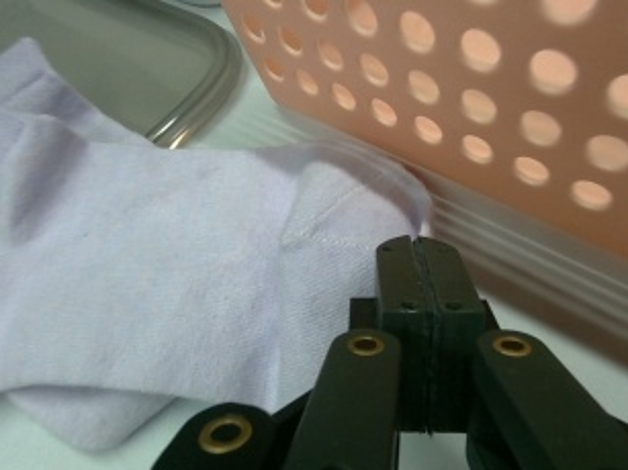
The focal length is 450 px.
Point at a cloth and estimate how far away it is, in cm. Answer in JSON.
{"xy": [158, 270], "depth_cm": 11.0}
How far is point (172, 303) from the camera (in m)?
0.10
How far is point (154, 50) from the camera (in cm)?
19.7
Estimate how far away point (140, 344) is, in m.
0.10
